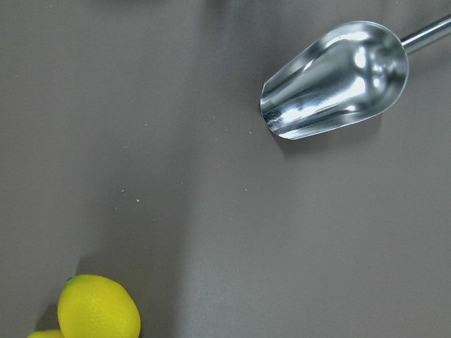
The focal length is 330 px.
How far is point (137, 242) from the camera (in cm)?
35.5
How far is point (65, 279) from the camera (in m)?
0.35
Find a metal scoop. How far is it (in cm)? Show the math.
Position in the image: (334, 78)
Edge pixels: (341, 25), (375, 115)
Size in pixels = √((375 − 341)² + (115 − 25)²) = 96 px
Real size ≈ 9.8 cm
Depth = focal length × real size / size in pixels = 330 × 9.8 / 96 = 33.7 cm
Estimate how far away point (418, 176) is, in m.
0.36
